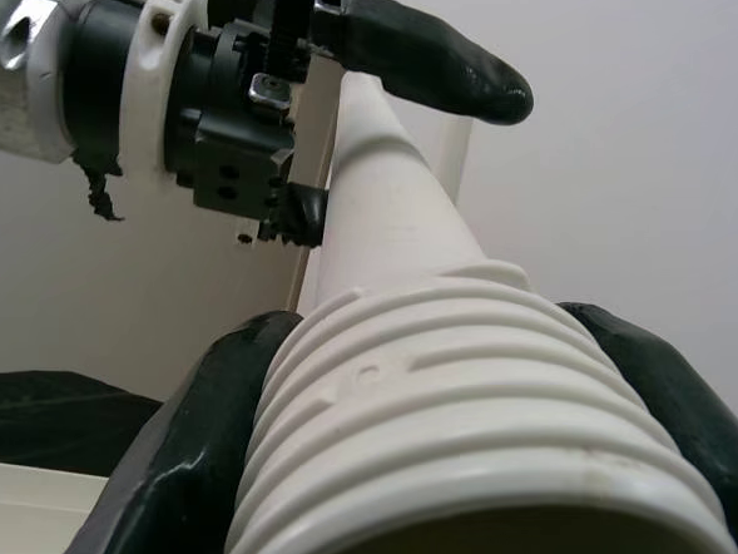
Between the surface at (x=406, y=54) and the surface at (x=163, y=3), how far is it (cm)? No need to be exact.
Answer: 7cm
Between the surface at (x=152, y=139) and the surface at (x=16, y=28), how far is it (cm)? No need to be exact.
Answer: 4cm
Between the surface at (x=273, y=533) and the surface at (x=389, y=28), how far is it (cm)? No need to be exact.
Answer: 13cm
